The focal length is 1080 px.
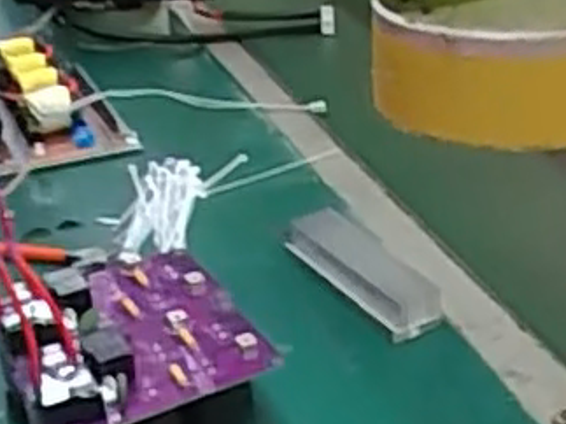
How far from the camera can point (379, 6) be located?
0.48m

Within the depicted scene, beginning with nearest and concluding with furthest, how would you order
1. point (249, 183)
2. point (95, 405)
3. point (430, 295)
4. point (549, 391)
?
point (95, 405)
point (549, 391)
point (430, 295)
point (249, 183)

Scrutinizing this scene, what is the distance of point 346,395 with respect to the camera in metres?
0.72

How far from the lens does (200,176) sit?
1004mm

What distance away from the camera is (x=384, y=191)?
38.42 inches

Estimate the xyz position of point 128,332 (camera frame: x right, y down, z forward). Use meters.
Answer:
(-0.092, 0.073, 0.687)

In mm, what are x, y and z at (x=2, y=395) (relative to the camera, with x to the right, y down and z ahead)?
(-177, 116, 736)

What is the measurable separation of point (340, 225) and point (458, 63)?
412 millimetres

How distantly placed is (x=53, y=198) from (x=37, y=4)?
0.39m

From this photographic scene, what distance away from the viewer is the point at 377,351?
2.482 ft

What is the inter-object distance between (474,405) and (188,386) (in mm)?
184

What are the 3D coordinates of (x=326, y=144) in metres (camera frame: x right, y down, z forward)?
(0.043, -0.066, 1.058)

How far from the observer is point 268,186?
0.99 metres

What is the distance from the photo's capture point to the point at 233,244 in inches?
35.72

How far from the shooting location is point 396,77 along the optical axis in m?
0.49

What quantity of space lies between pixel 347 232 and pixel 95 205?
25.3 cm

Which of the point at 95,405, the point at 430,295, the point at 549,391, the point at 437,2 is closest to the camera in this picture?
the point at 437,2

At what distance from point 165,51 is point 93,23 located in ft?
0.30

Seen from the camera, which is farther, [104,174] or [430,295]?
[104,174]

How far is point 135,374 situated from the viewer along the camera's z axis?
659 mm

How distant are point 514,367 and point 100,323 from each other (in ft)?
0.90

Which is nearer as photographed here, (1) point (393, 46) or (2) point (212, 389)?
(1) point (393, 46)

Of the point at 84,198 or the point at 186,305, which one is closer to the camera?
the point at 186,305
